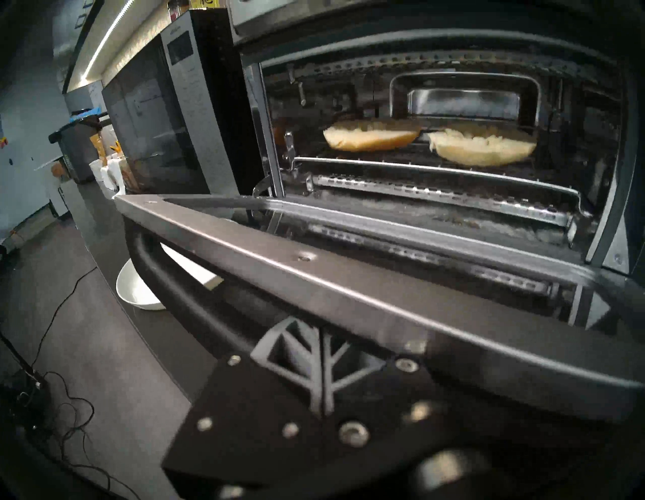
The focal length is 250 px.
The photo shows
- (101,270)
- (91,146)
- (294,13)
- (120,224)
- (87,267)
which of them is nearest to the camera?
(294,13)

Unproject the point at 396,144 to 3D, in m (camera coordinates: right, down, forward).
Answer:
(0.078, -0.101, 0.240)

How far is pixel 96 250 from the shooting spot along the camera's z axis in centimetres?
43.1

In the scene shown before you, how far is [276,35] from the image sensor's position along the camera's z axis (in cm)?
20.3

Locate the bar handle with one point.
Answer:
(226, 307)

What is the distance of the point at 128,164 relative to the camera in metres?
0.613

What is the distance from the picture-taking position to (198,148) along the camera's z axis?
0.348 metres

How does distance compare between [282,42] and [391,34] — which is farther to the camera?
[282,42]

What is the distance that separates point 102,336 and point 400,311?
6.543 feet

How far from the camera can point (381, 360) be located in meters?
0.079

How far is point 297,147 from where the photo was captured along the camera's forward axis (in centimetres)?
28.8

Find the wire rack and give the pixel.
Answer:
(400, 164)

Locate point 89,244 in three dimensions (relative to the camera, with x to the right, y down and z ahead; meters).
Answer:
(-0.508, 0.000, 0.464)

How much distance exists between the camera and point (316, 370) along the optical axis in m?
0.075

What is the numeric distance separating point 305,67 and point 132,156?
56.8cm

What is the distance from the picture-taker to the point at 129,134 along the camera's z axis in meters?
0.497

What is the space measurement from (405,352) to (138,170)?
74.4 centimetres

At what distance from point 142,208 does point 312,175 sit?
0.196 meters

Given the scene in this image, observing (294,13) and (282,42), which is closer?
(294,13)
